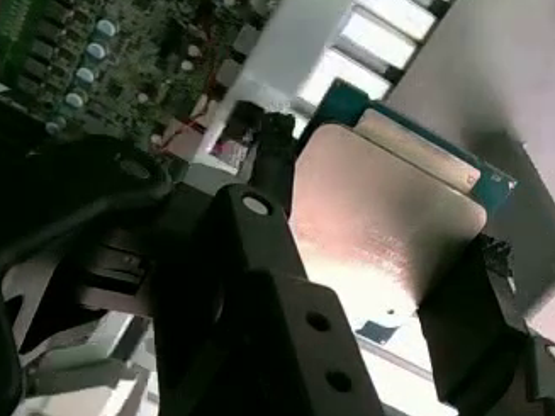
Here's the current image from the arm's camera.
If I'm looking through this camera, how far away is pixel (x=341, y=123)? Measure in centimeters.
Depth: 13.5 cm.
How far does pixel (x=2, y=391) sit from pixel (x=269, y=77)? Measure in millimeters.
Roughly 131 mm in a straight line.
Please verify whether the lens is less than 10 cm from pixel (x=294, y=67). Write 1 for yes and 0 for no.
0
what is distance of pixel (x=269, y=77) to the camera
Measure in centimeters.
Estimated at 18.2 cm.
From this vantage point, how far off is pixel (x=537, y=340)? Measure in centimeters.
Approximately 11.8 cm.
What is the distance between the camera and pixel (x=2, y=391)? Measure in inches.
Roughly 2.5 in from the viewpoint.
